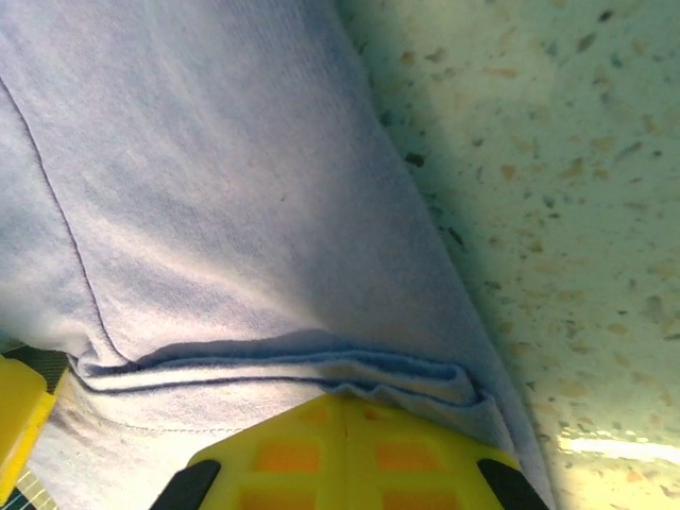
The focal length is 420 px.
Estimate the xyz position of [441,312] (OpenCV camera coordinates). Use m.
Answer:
(0.017, 0.009, 0.071)

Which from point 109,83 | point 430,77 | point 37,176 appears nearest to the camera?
point 430,77

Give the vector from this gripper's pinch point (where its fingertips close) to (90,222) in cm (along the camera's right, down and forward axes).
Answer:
(-6.1, -4.3, 0.5)

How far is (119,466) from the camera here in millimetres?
177

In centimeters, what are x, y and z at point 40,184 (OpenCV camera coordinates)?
(-7.3, -1.8, 10.0)

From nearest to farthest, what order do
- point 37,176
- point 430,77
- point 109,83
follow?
1. point 430,77
2. point 109,83
3. point 37,176

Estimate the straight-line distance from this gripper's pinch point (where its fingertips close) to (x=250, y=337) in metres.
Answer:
0.028

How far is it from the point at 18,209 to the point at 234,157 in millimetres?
75

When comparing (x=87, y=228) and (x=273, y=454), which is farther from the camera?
(x=87, y=228)

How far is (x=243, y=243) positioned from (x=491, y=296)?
0.151ft

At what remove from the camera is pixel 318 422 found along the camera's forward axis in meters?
0.076

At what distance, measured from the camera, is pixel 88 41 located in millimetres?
75

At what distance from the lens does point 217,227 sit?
0.081 metres

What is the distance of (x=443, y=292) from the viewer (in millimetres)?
69

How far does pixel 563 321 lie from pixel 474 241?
1.8 centimetres

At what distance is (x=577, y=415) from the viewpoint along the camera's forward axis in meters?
0.069

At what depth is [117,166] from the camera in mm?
86

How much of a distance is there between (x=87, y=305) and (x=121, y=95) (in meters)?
0.064

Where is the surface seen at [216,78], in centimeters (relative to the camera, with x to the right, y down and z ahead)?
(-2.0, -2.9, 6.7)

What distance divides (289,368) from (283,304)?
16mm

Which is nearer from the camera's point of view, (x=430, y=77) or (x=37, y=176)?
(x=430, y=77)

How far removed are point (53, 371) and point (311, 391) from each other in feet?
0.364

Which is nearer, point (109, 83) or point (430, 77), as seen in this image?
point (430, 77)

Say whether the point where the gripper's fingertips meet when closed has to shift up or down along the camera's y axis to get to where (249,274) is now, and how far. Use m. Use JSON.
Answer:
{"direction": "up", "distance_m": 0.031}

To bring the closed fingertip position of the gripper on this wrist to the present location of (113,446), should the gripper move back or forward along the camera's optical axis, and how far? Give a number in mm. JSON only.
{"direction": "forward", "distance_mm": 71}

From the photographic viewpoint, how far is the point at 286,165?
0.070 metres

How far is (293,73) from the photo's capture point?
0.199ft
